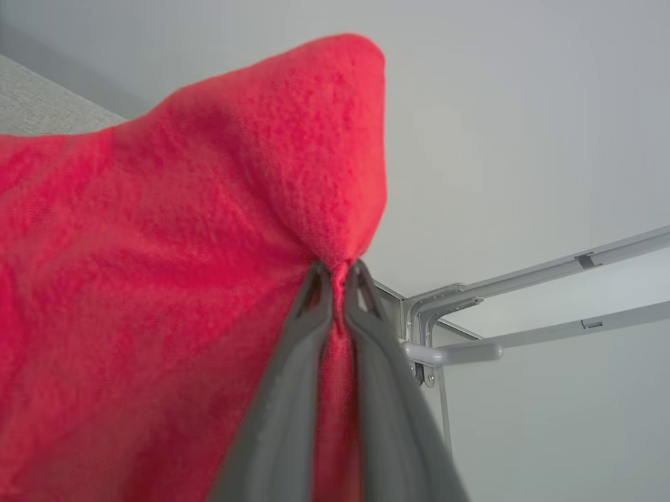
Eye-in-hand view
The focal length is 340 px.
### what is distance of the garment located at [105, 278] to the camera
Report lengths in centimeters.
about 13.2 centimeters

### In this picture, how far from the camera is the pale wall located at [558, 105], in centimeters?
about 44.9 centimeters

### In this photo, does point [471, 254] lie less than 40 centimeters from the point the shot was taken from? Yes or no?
no

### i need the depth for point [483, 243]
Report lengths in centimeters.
about 73.0 centimeters

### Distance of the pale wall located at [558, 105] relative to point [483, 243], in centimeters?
about 33.5 centimeters

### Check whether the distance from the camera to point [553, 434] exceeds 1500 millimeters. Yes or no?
no

